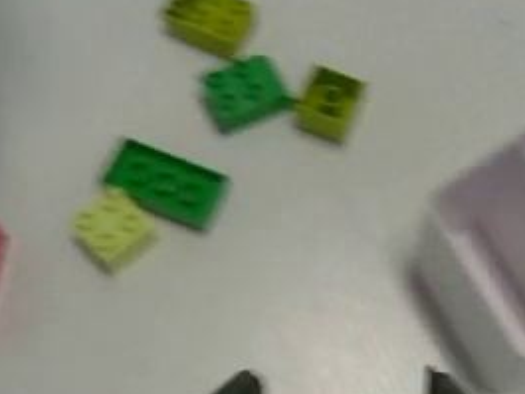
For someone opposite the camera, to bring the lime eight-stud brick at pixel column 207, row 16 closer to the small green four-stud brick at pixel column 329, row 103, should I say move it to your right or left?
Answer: Left
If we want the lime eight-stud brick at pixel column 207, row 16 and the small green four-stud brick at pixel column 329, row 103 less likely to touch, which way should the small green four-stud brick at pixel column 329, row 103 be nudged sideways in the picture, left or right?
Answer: Right
